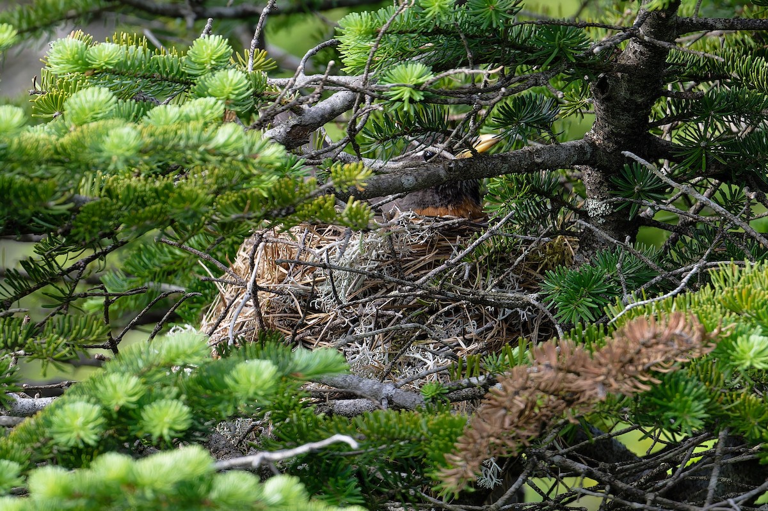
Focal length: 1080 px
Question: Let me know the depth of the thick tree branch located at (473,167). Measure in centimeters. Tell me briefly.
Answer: Approximately 49.0 centimeters.

